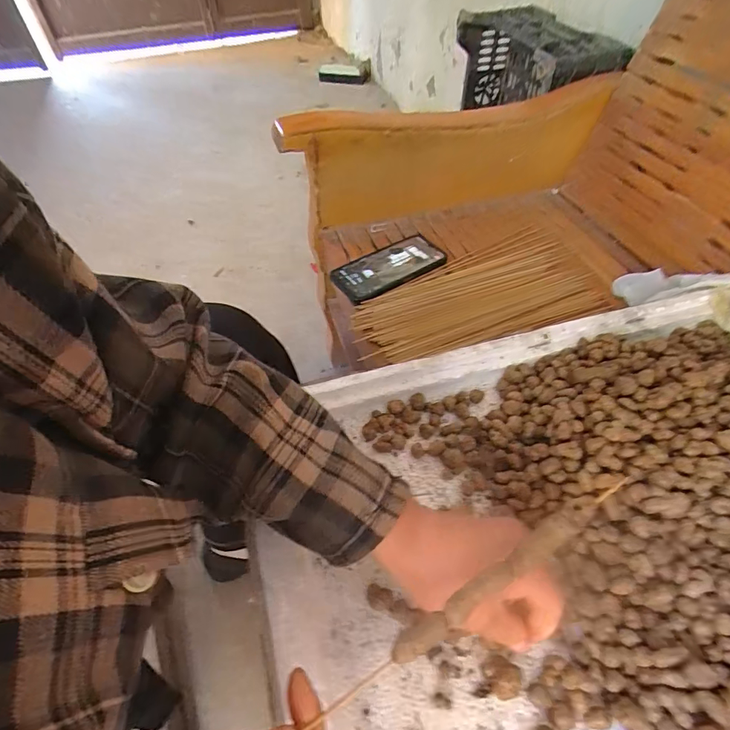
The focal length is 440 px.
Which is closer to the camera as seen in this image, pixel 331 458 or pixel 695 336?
pixel 331 458

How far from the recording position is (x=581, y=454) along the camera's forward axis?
0.373 metres

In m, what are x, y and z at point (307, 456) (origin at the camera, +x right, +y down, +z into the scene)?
(-0.036, 0.057, 0.274)

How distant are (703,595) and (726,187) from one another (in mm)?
501

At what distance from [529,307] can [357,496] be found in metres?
0.422

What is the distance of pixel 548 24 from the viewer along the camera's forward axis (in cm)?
85.1

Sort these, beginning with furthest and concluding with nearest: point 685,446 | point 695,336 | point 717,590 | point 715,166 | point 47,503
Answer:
point 715,166 > point 695,336 > point 685,446 > point 717,590 > point 47,503

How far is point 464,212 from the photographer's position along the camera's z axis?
736 mm

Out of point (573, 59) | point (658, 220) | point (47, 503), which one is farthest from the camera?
point (573, 59)

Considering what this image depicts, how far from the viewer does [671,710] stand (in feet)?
0.887

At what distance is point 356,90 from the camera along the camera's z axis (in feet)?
7.279

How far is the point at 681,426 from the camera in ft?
1.228

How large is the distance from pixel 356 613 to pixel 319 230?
0.581 meters

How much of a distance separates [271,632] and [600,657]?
8.87 inches

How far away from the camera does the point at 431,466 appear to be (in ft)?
1.345

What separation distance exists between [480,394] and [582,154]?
53.5 centimetres

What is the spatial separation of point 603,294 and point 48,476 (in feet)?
2.079

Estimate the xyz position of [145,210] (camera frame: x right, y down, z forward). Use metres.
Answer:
(-0.727, -0.512, 1.466)

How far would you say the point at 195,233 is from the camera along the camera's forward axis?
1.421 metres

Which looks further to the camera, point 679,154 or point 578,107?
point 578,107

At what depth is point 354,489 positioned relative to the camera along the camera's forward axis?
26.3 cm

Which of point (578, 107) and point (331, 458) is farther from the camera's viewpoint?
point (578, 107)

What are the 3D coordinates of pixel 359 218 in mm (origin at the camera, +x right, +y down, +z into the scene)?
(-10, -240, 728)
